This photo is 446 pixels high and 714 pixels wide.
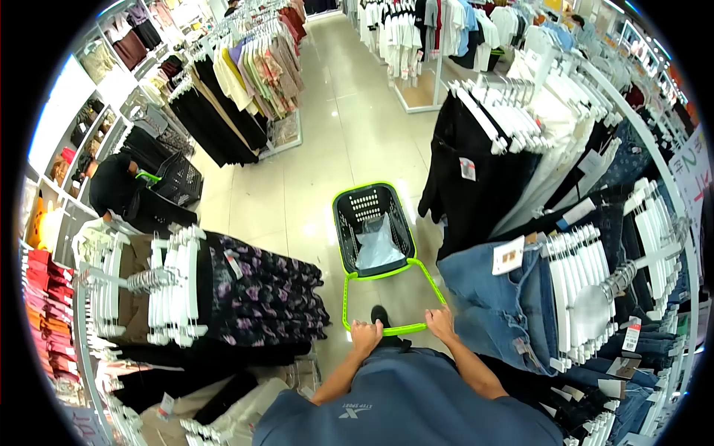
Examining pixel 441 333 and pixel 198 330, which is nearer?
pixel 198 330

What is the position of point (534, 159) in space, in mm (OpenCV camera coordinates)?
(480, -232, 501)

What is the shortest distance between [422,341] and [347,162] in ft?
5.19

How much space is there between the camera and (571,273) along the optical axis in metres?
0.33

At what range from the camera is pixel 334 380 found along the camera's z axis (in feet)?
1.53

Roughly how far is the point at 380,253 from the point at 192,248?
107.0 centimetres

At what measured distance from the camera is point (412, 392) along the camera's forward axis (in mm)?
281

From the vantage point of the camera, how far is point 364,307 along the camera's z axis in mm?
1544

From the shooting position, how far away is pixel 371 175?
1938 millimetres

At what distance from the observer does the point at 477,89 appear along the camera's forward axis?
541 millimetres

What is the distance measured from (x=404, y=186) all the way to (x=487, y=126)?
1.46m

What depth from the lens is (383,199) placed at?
1.42m

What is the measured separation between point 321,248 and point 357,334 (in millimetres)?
1198

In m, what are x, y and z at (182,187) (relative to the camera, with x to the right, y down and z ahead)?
(-2.149, -0.604, 1.939)

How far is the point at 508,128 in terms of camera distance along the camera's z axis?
47.5 cm

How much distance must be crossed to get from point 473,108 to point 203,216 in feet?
8.51

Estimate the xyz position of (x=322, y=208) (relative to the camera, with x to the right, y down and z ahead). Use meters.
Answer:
(-0.385, -0.260, 1.857)

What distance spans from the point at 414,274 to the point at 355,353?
1021mm

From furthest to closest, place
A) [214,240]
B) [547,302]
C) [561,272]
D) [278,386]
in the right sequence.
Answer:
[278,386], [214,240], [547,302], [561,272]

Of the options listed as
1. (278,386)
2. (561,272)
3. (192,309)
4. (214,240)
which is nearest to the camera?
(561,272)

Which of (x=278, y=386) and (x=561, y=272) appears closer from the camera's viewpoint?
(x=561, y=272)

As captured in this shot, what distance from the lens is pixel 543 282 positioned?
0.40 metres
